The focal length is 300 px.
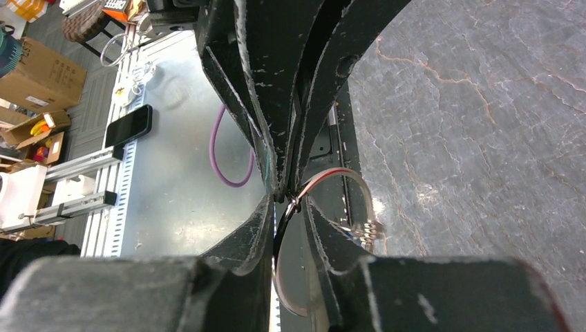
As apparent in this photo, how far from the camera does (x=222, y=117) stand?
599 millimetres

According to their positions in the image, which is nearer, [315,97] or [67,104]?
[315,97]

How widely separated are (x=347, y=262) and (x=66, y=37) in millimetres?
1816

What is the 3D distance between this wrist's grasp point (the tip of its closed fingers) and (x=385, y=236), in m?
0.294

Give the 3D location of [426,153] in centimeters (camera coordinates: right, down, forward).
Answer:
(18.8, -1.9, 41.5)

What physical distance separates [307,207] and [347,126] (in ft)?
1.236

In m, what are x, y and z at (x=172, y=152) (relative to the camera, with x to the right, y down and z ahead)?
(-0.252, -0.030, 0.628)

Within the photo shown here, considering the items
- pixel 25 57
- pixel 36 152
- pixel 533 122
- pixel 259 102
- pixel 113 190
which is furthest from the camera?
pixel 36 152

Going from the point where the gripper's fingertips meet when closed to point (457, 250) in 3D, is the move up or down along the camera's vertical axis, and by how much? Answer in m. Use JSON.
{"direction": "down", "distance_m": 0.085}

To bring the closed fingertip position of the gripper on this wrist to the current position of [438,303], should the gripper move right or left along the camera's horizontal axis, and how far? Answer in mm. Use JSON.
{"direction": "right", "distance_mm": 18}

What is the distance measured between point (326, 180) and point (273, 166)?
340mm

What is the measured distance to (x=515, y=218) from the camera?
349mm

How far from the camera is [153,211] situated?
595 mm

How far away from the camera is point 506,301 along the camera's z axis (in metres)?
0.031

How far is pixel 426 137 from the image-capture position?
422mm

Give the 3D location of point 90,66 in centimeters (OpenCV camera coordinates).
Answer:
(-179.5, -89.5, 262.4)

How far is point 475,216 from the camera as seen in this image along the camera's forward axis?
0.366 metres

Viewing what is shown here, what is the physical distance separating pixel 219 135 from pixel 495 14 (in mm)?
497

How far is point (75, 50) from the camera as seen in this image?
285.7 cm

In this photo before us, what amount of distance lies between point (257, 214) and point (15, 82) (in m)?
3.016

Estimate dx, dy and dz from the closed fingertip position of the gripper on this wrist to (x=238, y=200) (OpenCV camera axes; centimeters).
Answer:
(-9.0, 4.1, 36.9)

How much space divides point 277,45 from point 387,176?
0.378 metres

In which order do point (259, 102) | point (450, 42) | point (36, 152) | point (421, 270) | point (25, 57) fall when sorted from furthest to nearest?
point (36, 152) > point (25, 57) > point (450, 42) > point (259, 102) > point (421, 270)

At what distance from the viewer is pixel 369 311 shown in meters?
0.031

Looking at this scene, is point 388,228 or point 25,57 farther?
point 25,57

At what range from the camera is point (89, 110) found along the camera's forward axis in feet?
7.776

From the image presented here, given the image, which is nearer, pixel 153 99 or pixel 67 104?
pixel 153 99
